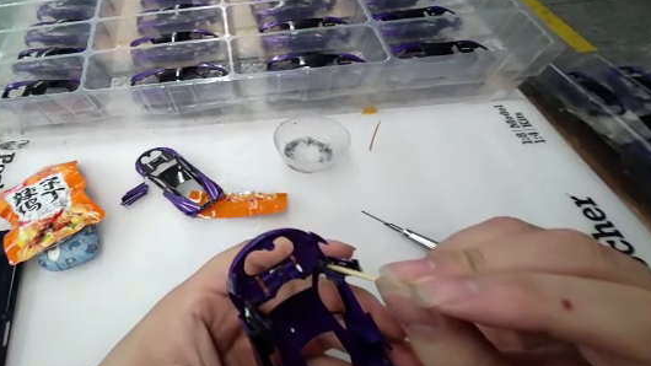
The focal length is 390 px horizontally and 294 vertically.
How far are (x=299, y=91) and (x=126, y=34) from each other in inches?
9.47

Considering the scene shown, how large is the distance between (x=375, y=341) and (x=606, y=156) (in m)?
0.552

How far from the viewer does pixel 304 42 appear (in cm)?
39.4

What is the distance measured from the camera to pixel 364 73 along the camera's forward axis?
382 mm

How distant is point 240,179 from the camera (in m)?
0.373

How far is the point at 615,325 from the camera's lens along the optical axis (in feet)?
0.419

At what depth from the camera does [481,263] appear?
15.6 centimetres

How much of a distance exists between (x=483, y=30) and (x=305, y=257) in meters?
0.408

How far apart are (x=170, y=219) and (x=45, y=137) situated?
208mm

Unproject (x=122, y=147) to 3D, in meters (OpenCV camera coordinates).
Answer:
(-0.215, -0.045, 0.378)

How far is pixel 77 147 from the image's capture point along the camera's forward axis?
37.2cm

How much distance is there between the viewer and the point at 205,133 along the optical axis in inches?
15.68

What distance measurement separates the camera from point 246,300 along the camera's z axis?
6.31 inches

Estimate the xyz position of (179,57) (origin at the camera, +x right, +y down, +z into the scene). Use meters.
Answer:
(-0.151, -0.174, 0.366)

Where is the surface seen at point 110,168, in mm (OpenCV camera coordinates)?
(-216, -15, 361)

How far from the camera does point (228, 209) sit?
0.347 m
